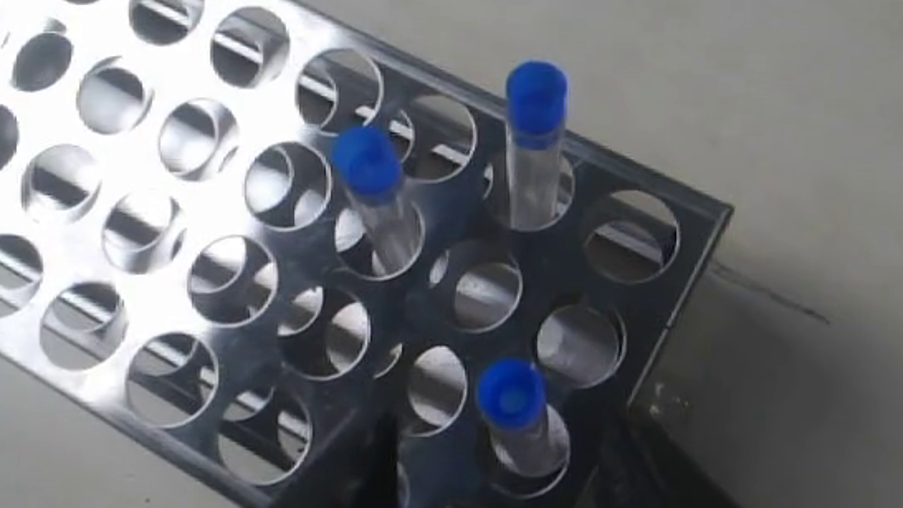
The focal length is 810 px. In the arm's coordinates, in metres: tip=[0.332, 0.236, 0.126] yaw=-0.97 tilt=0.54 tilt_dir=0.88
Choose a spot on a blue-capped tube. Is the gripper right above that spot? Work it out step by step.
Blue-capped tube: pixel (536, 85)
Where the gripper would land: (528, 446)
Gap right in the image ≈ 0.003 m
Gap up in the image ≈ 0.067 m
Image right, in the arm's axes = (cos(yaw), sin(yaw)) = (cos(-0.97), sin(-0.97)) = (0.565, -0.825)
Image up, in the arm's axes = (-sin(yaw), cos(yaw)) = (0.825, 0.565)
Move = gap right × image right + gap up × image up = 0.003 × (0.565, -0.825) + 0.067 × (0.825, 0.565) = (0.057, 0.035) m
New position = tip + move = (0.332, 0.236) + (0.057, 0.035) = (0.389, 0.271) m
Distance to move = √(0.057² + 0.035²) = 0.067 m
Lined up (within 0.02 m)? 0.067 ≥ 0.02, so no
